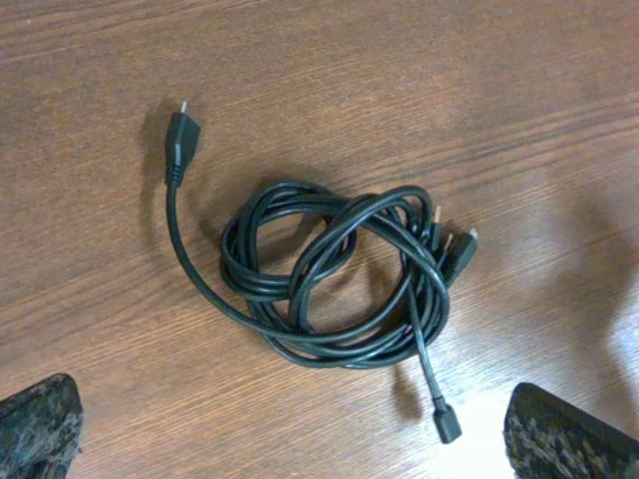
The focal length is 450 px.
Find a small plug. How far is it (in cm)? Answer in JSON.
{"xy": [184, 130], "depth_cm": 26.7}
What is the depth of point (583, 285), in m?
0.33
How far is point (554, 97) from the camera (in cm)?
33.6
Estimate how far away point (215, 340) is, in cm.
27.7
